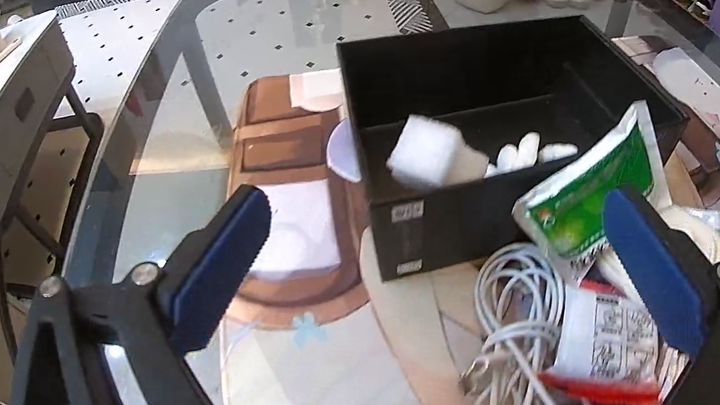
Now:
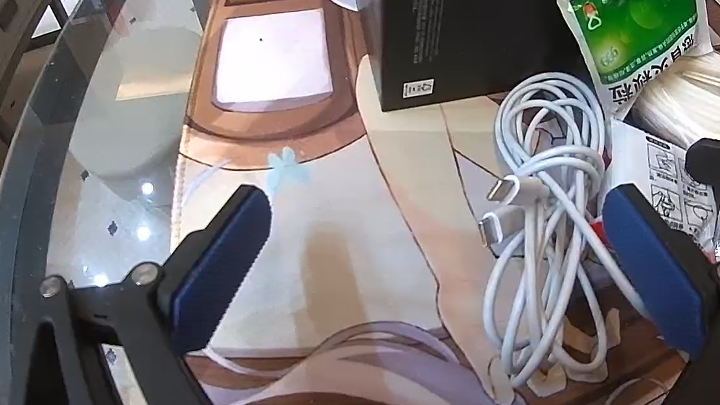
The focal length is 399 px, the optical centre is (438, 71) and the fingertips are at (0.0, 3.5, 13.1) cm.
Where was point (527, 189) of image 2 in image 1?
[494, 362]
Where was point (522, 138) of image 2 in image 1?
[496, 303]
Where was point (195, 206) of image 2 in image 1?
[237, 355]
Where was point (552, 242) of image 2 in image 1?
[515, 388]
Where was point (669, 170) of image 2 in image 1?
[614, 324]
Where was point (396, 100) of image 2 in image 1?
[392, 275]
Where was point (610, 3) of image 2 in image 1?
[562, 206]
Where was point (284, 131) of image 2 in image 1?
[304, 298]
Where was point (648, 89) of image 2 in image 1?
[604, 253]
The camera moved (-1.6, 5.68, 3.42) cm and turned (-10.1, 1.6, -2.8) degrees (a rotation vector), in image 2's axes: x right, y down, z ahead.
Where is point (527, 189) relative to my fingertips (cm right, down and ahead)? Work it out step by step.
In image 1: (494, 362)
Lens distortion: too large to triangulate
Depth by eye ≈ 11.4 cm
Right of the camera ≈ 2.7 cm
Down from the camera ≈ 3.5 cm
Offset = (right, down, depth) - fingertips = (2.7, 3.5, 11.4) - (0.0, 3.5, 13.1) = (2.7, 0.0, -1.7) cm
Between the fingers? maybe
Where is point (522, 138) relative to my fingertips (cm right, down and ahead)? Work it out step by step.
In image 1: (496, 303)
Lens distortion: too large to triangulate
Depth by eye ≈ 15.6 cm
Right of the camera = (x - centre x) · depth / focal length = (522 - 438) · 15.6 / 399 = 3.3 cm
Down from the camera = (y - centre y) · depth / focal length = (138 - 71) · 15.6 / 399 = 2.6 cm
Offset = (right, down, depth) - fingertips = (3.3, 2.6, 15.6) - (0.0, 3.5, 13.1) = (3.3, -0.9, 2.5) cm
Between the fingers? no
